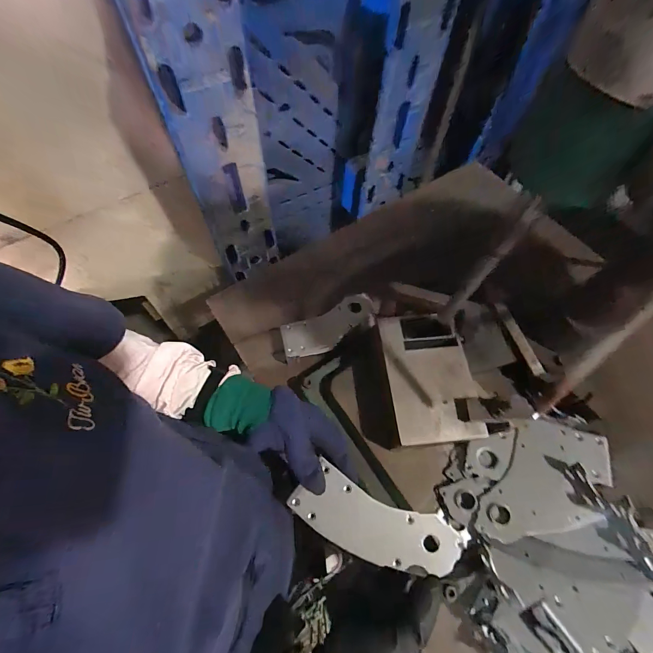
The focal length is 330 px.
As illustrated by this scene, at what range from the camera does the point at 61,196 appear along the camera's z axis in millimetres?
666

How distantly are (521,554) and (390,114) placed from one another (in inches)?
33.94

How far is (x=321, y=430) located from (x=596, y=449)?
36.8 cm

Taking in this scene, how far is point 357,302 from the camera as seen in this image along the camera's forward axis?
60.2 cm

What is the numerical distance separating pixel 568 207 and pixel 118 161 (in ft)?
2.984

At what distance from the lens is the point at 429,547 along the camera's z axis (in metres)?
0.338

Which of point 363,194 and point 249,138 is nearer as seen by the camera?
point 249,138

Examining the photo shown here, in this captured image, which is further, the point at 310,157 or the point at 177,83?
the point at 310,157

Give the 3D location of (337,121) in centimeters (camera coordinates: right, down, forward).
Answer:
(2.7, -49.8, 79.2)

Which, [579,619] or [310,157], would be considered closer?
[579,619]

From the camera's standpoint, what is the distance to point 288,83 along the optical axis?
0.670 metres

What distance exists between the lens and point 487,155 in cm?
102.9

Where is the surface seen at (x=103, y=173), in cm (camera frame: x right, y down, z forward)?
(-45.7, -31.4, 67.0)

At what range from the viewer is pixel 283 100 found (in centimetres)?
70.2

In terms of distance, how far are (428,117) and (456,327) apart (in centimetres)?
66.5

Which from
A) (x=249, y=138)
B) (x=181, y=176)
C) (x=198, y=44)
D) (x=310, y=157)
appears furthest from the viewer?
(x=310, y=157)

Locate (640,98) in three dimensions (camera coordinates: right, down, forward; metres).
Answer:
(0.161, -0.117, 0.167)

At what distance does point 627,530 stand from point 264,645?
418 millimetres

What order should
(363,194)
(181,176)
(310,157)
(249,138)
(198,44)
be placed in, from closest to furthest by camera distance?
(198,44)
(249,138)
(181,176)
(310,157)
(363,194)

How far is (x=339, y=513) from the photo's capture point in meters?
0.345

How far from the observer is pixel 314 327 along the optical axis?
22.92 inches

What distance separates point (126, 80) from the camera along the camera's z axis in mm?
557

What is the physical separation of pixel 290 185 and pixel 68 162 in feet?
1.622
